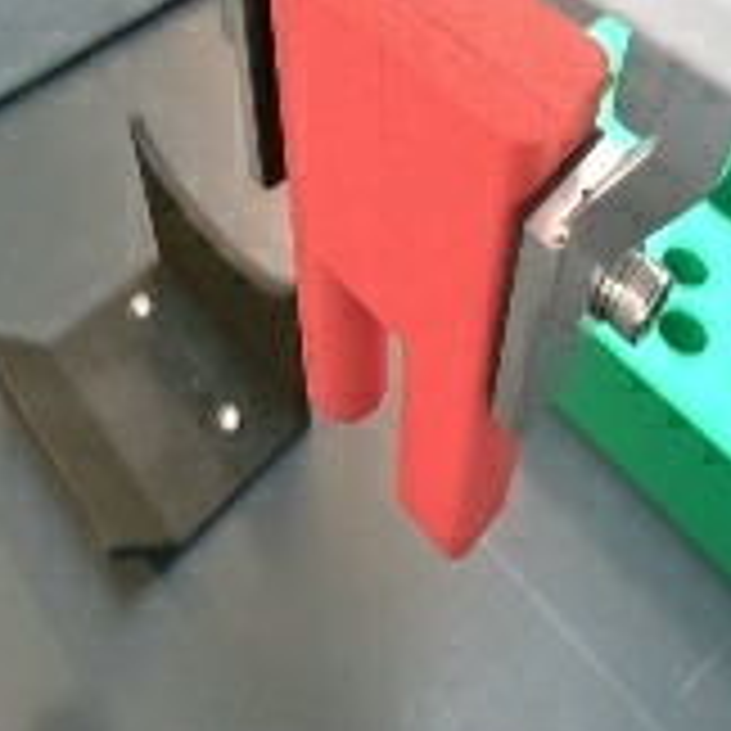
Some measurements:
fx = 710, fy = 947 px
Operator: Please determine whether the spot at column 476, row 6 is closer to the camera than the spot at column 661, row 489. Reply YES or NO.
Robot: YES
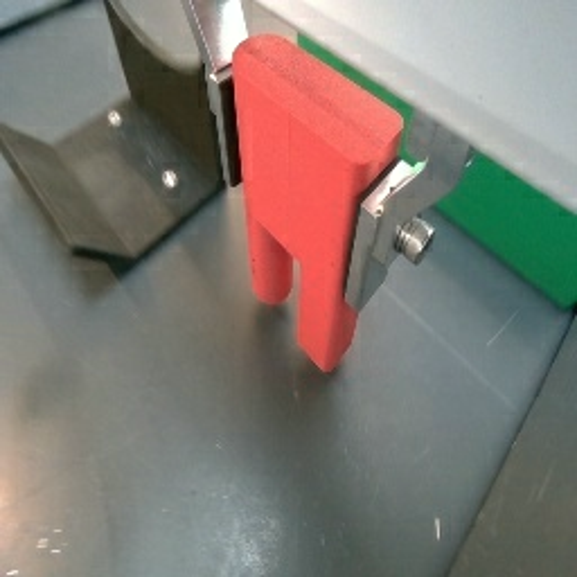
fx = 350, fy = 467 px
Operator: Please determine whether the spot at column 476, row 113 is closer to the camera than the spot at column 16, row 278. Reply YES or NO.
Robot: YES
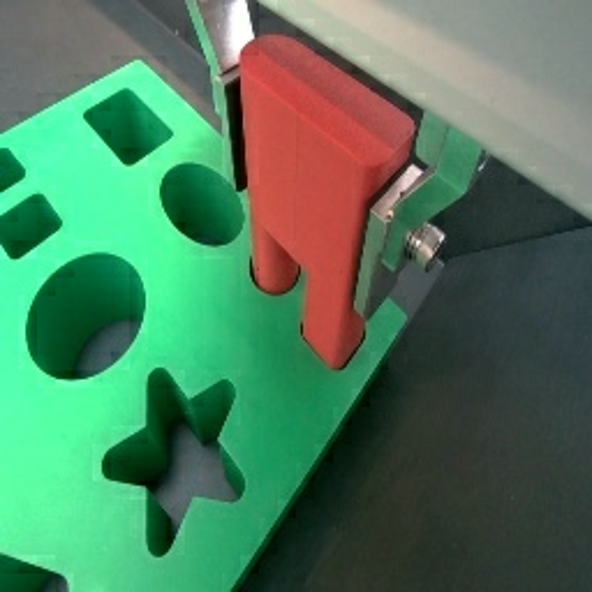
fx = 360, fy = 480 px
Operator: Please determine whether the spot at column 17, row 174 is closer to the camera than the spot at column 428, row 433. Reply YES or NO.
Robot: NO
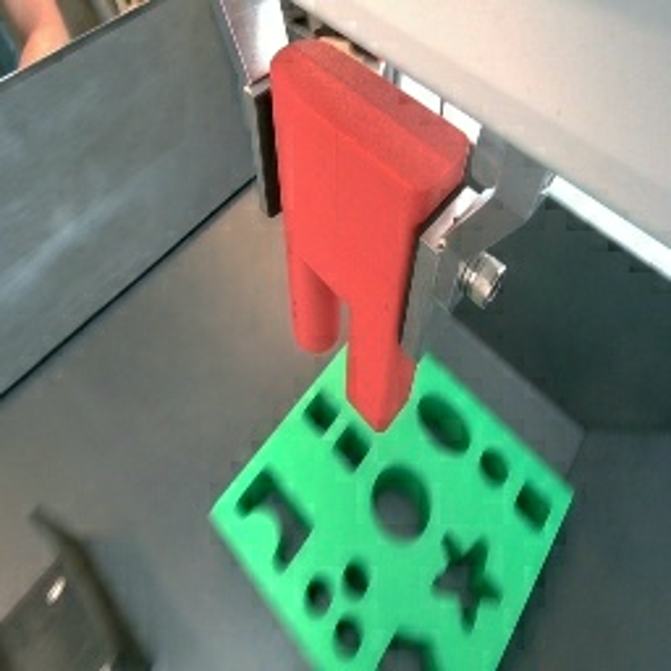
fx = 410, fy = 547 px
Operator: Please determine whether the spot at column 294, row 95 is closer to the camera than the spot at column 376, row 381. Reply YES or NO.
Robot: YES
